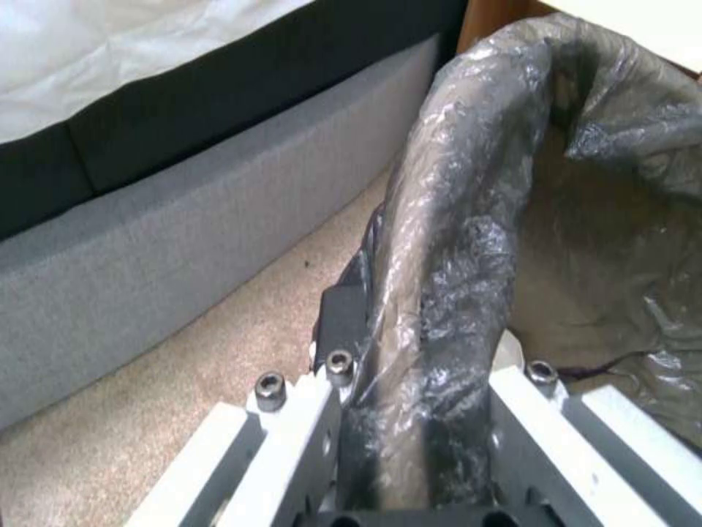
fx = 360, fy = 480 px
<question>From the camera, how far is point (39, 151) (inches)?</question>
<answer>~13 inches</answer>
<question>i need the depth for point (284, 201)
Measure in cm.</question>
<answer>~53 centimetres</answer>
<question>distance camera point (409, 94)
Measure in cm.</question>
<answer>~71 centimetres</answer>
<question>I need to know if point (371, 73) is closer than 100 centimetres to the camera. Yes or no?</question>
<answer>Yes</answer>
